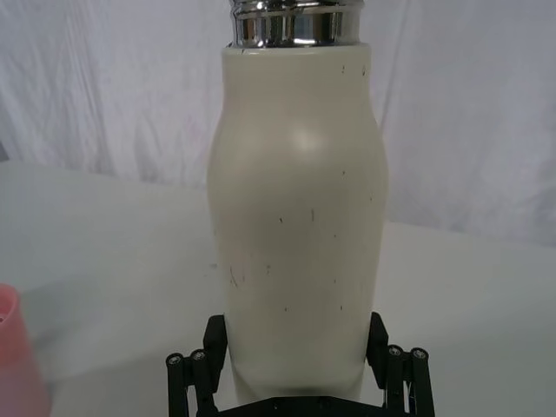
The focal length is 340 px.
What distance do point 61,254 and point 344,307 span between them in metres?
0.372

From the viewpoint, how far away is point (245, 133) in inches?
4.14

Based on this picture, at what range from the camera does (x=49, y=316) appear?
29.3 cm

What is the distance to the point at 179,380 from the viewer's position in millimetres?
140

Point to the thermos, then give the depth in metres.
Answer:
(297, 226), 0.109 metres

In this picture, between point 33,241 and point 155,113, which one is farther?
point 155,113

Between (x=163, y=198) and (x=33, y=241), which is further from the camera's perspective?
(x=163, y=198)

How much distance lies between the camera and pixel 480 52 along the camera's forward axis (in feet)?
1.236

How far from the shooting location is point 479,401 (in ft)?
0.702

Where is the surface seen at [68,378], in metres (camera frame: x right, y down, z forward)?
(-0.148, 0.115, 0.236)

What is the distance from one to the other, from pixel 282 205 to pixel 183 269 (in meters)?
0.271

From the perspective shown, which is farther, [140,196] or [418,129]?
[140,196]

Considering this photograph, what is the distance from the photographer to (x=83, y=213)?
47.7 centimetres

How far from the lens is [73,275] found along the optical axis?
1.136 feet

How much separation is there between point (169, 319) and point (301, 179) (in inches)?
9.10

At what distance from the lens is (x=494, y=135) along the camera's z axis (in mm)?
404

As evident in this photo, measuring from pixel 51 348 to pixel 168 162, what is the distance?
41.3 centimetres

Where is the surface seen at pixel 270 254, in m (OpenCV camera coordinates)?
(-0.003, 0.013, 0.114)
